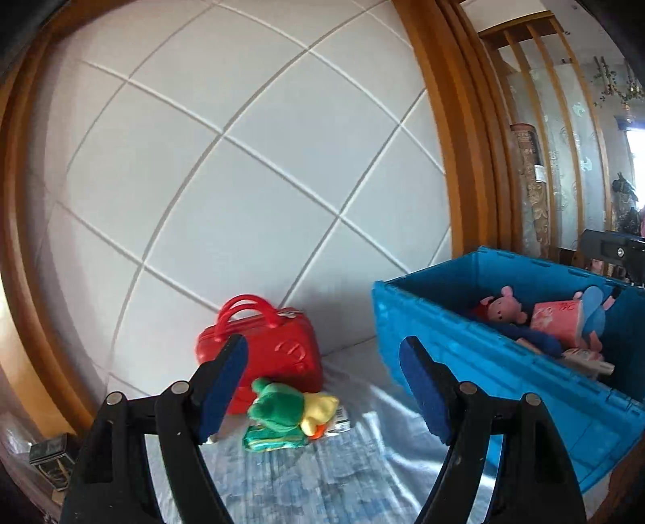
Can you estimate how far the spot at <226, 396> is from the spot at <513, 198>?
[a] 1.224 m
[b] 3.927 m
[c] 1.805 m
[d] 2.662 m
[a] 1.224 m
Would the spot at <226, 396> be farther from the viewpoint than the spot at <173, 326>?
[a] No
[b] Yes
[a] No
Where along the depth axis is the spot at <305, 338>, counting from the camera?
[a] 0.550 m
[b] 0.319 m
[a] 0.550 m
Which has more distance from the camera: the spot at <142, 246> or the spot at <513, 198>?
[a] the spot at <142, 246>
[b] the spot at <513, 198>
[b] the spot at <513, 198>
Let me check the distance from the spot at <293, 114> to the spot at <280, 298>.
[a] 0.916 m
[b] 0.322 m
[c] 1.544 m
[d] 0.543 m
[d] 0.543 m
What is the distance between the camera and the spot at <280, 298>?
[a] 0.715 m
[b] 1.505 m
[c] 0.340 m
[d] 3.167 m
[a] 0.715 m
